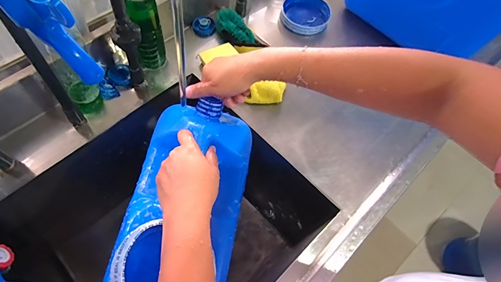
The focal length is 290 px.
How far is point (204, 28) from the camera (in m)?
0.717
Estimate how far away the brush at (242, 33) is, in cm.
69.3
